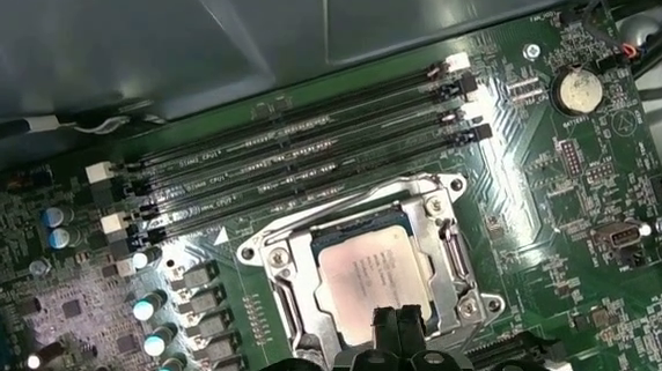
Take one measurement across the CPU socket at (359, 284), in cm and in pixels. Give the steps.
Physical span ≈ 8.2 cm
Endpoints: (279, 310), (466, 250)
Span in the image = √((466 − 279)² + (310 − 250)²) = 196 px
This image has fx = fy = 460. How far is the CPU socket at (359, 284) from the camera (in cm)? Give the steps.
Distance from the camera = focal length × physical span / span in the image = 460 × 8.2 / 196 = 19.2 cm
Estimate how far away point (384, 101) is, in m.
0.200
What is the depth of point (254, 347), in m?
0.193
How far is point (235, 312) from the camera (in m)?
0.193
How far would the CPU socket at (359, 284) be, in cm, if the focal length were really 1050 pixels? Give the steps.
Distance from the camera = focal length × physical span / span in the image = 1050 × 8.2 / 196 = 43.9 cm
